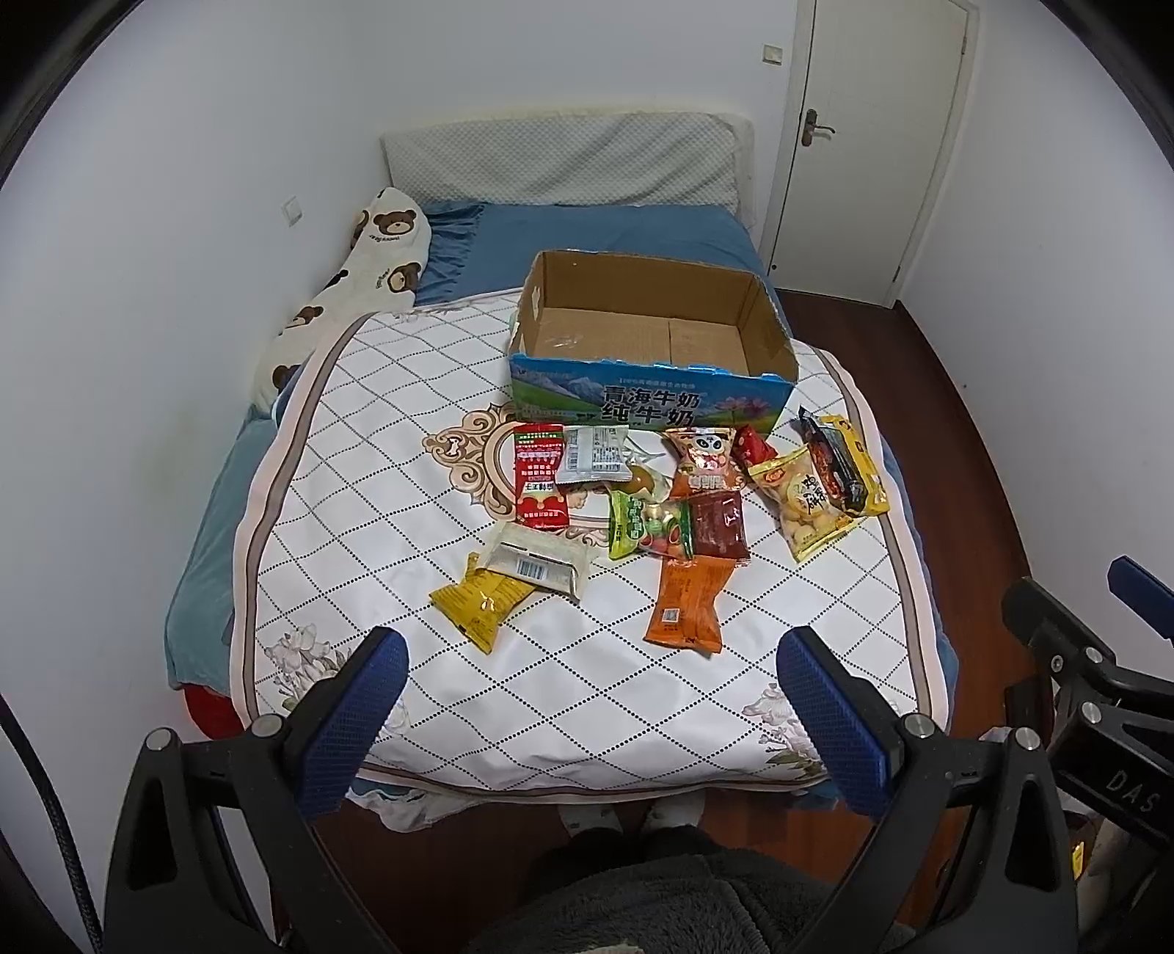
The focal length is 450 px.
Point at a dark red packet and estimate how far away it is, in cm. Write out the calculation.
Pixel: (719, 531)
Edge pixels: (715, 491), (722, 558)
Apparent size = √((722 - 715)² + (558 - 491)²) = 67 px
Actual size ≈ 8.6 cm
Depth = focal length · actual size / apparent size = 450 · 8.6 / 67 = 57.8 cm
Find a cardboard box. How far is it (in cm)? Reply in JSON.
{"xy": [642, 343], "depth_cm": 61.4}
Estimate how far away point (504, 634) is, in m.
0.49
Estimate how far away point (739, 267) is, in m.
1.30
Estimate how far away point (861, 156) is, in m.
1.27
